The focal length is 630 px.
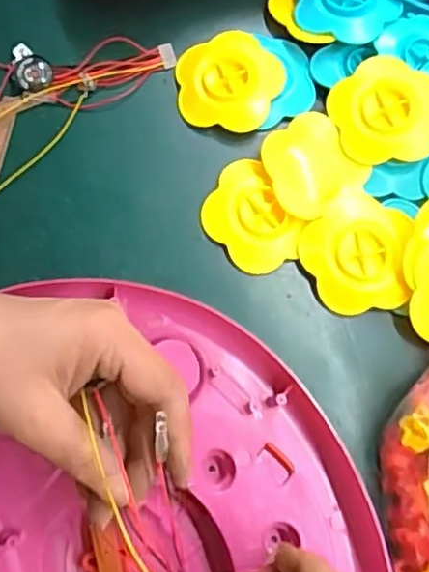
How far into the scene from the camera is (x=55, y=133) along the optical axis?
0.440m

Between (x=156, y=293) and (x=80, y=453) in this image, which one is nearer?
(x=80, y=453)

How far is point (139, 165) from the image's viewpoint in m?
0.452

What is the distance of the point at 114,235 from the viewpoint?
44.1 centimetres

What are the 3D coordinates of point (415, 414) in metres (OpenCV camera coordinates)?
(0.118, 0.072, 0.402)

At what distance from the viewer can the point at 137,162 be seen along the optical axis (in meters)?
0.452

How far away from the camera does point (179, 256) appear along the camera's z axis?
44.3 cm

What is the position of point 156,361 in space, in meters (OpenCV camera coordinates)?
(-0.027, 0.033, 0.302)

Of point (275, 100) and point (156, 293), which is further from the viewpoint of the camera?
point (275, 100)

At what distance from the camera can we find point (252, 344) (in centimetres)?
38.6

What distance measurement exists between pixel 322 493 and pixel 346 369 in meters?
0.084

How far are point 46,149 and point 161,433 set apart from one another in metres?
0.230

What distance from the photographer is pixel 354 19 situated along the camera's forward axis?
45.9 cm

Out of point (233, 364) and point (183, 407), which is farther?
point (233, 364)

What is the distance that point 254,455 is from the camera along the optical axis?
1.271 feet

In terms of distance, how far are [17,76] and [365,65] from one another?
0.842 feet

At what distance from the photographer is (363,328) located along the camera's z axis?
447 mm

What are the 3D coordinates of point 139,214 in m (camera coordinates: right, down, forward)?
(-0.054, -0.052, 0.449)

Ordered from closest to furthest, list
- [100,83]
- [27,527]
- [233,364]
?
[27,527]
[233,364]
[100,83]

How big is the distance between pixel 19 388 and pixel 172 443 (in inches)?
2.90

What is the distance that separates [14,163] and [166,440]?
0.232m

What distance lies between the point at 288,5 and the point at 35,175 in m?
0.241

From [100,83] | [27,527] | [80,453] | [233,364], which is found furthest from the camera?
[100,83]
